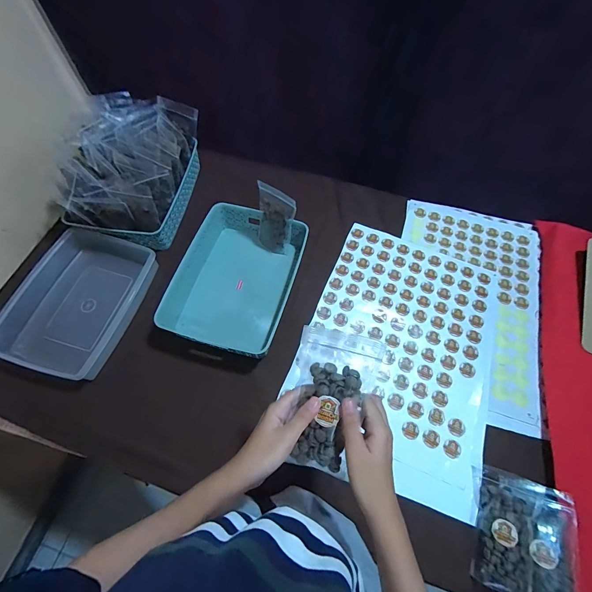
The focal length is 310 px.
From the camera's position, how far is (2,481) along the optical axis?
97.9 centimetres

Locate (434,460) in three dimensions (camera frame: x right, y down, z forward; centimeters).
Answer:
(25.2, 29.9, 56.6)

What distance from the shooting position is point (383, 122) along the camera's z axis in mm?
764

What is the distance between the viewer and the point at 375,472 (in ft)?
1.044

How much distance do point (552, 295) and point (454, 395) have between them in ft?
1.088

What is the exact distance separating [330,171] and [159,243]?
48.4 centimetres

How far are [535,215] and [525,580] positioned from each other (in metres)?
0.729

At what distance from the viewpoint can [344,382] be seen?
0.360m

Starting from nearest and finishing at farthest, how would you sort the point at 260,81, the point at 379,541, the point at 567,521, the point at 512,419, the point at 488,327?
the point at 379,541, the point at 567,521, the point at 512,419, the point at 488,327, the point at 260,81

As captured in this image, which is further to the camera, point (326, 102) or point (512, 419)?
point (326, 102)

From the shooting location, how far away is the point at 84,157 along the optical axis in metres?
0.669

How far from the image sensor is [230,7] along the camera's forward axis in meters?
0.648

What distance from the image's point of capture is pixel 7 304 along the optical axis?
61.3 centimetres

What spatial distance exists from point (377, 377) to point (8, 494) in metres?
1.243

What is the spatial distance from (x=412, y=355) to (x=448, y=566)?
0.400m

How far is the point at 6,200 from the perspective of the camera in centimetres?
70.2

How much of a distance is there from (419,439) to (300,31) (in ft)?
2.886

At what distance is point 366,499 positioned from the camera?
0.310 meters

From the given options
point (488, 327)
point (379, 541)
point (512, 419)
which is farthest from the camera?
point (488, 327)

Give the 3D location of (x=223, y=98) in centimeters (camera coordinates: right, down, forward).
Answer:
(-17.5, -47.8, 75.6)

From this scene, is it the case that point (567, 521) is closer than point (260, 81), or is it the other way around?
point (567, 521)

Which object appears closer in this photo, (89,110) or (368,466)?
(368,466)

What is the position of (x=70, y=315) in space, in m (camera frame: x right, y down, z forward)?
(-0.478, 0.042, 0.662)
